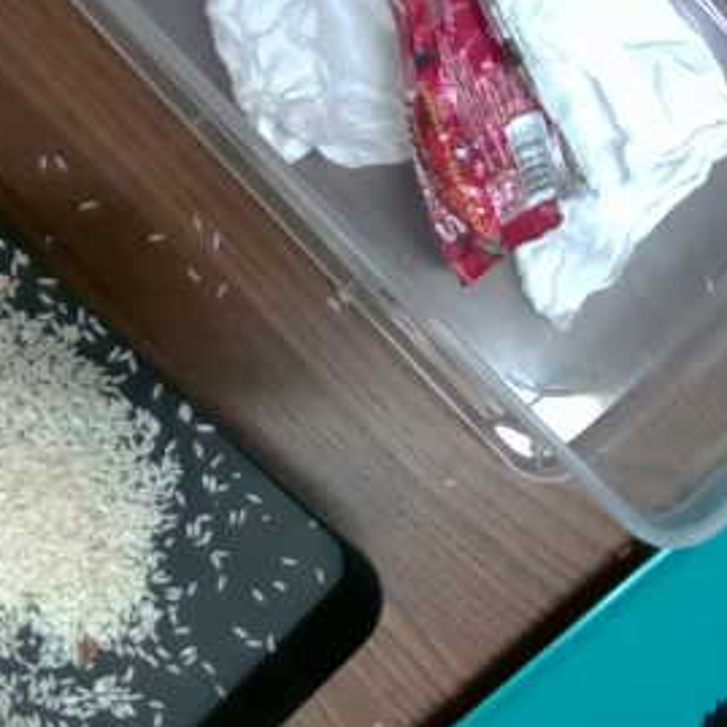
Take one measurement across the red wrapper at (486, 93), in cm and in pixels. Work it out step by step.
Real span ≈ 4.2 cm
Opposite edges: (411, 108), (527, 86)
Apparent span = sqrt((527 - 411)^2 + (108 - 86)^2) = 118 px
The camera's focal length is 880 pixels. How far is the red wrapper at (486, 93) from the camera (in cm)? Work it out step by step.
Depth = focal length * real span / apparent span = 880 * 4.2 / 118 = 31.3 cm
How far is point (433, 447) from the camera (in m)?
0.362
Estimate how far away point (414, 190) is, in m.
0.341
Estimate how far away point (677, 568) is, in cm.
37.4
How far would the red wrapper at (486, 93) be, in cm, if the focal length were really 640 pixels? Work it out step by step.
Depth = focal length * real span / apparent span = 640 * 4.2 / 118 = 22.8 cm
